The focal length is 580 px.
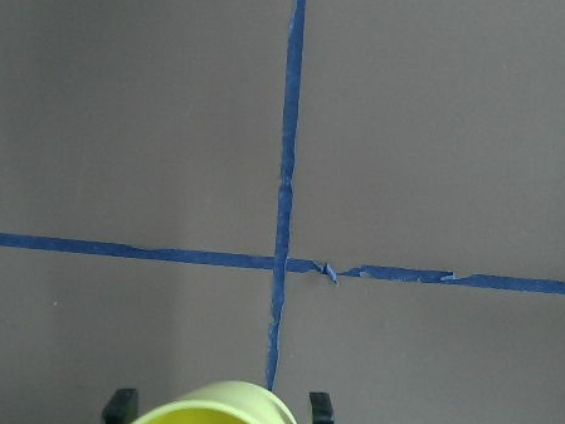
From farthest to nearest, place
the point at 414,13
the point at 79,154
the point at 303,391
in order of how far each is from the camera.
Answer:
the point at 303,391
the point at 79,154
the point at 414,13

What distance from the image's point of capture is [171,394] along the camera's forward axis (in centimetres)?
44.6

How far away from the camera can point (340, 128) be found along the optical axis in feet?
1.313

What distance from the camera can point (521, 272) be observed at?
416mm

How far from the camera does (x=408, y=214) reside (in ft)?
1.347

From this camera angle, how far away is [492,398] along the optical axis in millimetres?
437

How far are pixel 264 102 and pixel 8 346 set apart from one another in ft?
0.884

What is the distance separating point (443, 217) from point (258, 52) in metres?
0.170

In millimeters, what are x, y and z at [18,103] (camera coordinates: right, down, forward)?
(-181, -74, 405)

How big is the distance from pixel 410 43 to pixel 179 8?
15.3 centimetres

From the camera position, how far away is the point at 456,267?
417 millimetres

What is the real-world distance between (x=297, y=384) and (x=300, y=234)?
0.389 ft

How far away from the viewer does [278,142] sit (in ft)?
1.324

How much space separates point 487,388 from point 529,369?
3.4 cm

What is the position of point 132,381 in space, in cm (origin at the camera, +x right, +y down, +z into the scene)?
(-11.6, 13.1, 44.5)

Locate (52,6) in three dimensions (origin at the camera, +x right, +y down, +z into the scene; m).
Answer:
(-0.151, -0.134, 0.391)

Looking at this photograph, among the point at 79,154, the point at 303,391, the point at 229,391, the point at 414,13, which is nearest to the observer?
the point at 229,391

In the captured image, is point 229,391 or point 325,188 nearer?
point 229,391

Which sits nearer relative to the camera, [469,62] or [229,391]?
[229,391]

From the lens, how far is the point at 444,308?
1.390 ft

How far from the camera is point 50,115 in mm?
406

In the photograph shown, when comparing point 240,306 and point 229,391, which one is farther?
point 240,306

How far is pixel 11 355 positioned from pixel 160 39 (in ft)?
0.863
